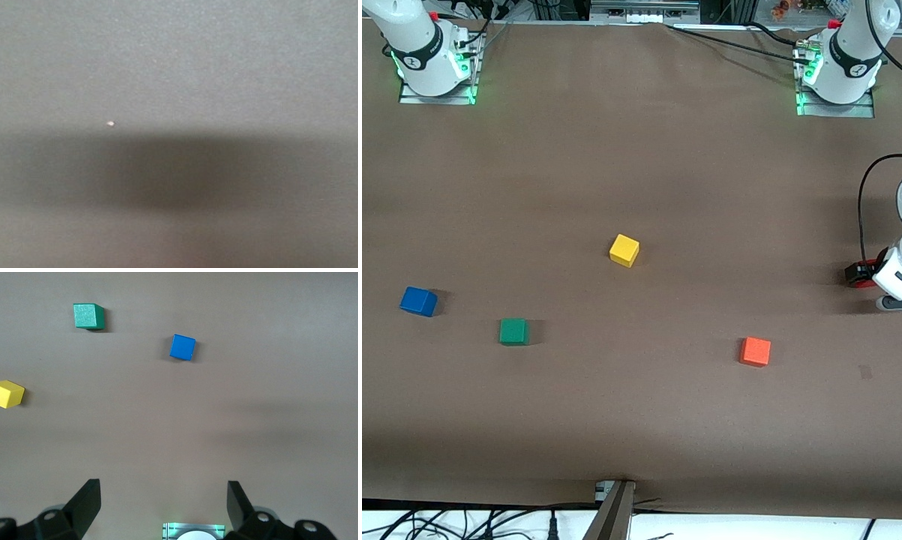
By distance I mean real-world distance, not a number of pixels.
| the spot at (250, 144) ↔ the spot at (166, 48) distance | 2 inches |
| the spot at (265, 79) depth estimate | 6 inches |
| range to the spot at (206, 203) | 6 inches |
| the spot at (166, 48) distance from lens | 6 inches |
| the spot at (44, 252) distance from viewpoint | 7 inches |
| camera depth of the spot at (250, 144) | 6 inches |
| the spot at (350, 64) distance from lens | 6 inches |
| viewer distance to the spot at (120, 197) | 7 inches |
